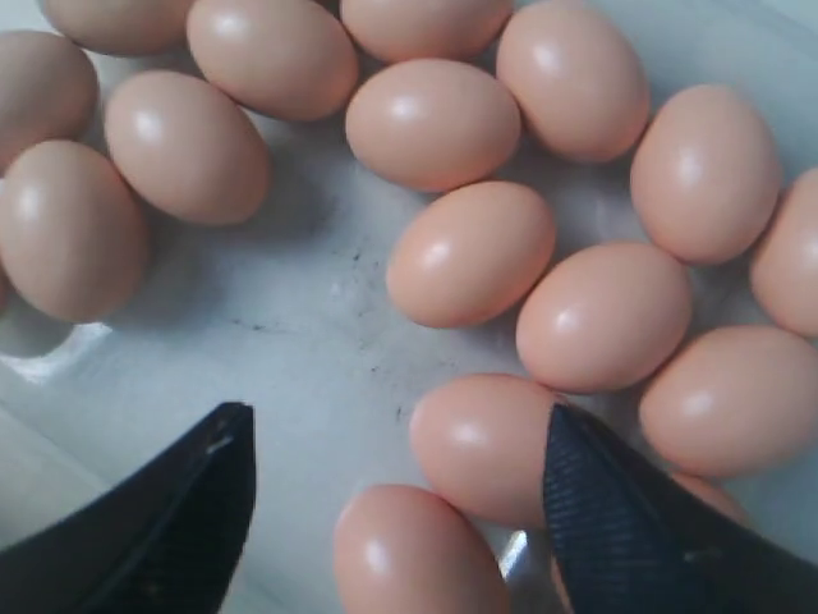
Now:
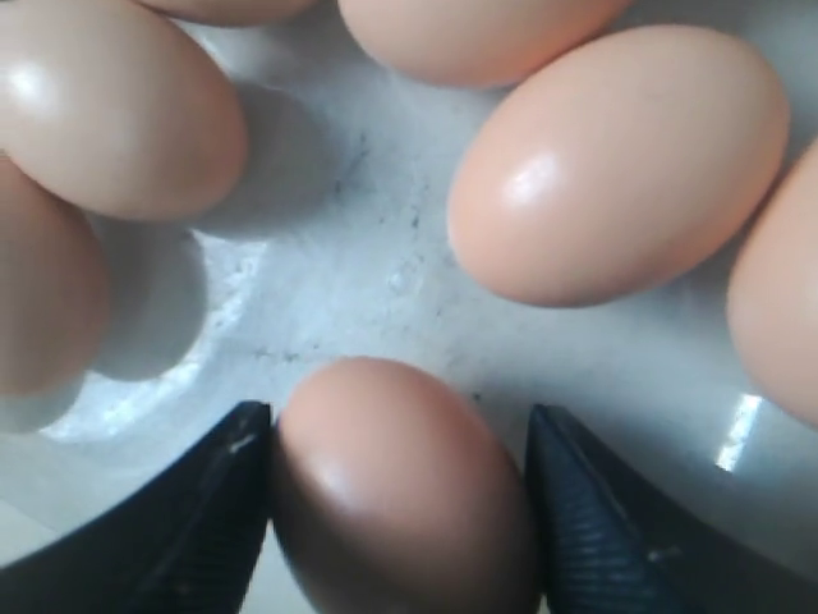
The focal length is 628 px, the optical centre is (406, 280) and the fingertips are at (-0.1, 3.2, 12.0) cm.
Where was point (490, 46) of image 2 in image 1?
[428, 171]
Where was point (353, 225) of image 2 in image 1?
[316, 251]
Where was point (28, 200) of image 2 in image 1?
[120, 191]
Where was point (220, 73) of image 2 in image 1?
[263, 143]
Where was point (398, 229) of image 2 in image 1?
[344, 259]
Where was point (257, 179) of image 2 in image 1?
[261, 210]
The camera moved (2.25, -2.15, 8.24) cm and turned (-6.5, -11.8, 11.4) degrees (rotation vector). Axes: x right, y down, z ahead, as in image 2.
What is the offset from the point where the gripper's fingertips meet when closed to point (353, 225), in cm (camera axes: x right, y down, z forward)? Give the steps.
In image 1: (316, 251)
Lens distortion: small
With the camera's turn undone = (316, 251) rotated by (6.5, 11.8, -11.4) degrees = (434, 185)
Parallax in x = 434 - 353 = 81 px
Pixels from centre = 434 - 406 = 28 px
Depth = (focal length * move right - pixels from centre * move ahead) / parallax = (628 * 2.25 - 28 * 8.24) / 81 = (1413 - 230.72) / 81 = 1182.28 / 81 = 14.6 cm
Right of the camera = (x - centre x) * depth / focal length = (353 - 406) * 14.6 / 628 = -1.2 cm
Down from the camera = (y - centre y) * depth / focal length = (225 - 280) * 14.6 / 628 = -1.3 cm
From the fingertips = (right, down, depth) - fingertips = (-1.2, -1.3, 14.6) - (-0.1, 3.2, 12.0) = (-1.1, -4.5, 2.6) cm
Between the fingers? no
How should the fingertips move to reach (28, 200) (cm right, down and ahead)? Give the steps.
In image 1: (120, 191)
Lens distortion: small
With the camera's turn undone = (120, 191) rotated by (6.5, 11.8, -11.4) degrees = (243, 169)
Parallax in x = 243 - 28 = 215 px
Pixels from centre = 243 - 406 = -163 px
Depth = (focal length * move right - pixels from centre * move ahead) / parallax = (628 * 2.25 - (-163) * 8.24) / 215 = (1413 - (-1343.12)) / 215 = 2756.12 / 215 = 12.8 cm
Right of the camera = (x - centre x) * depth / focal length = (28 - 406) * 12.8 / 628 = -7.7 cm
Down from the camera = (y - centre y) * depth / focal length = (200 - 280) * 12.8 / 628 = -1.6 cm
From the fingertips = (right, down, depth) - fingertips = (-7.7, -1.6, 12.8) - (-0.1, 3.2, 12.0) = (-7.6, -4.8, 0.8) cm
Between the fingers? no
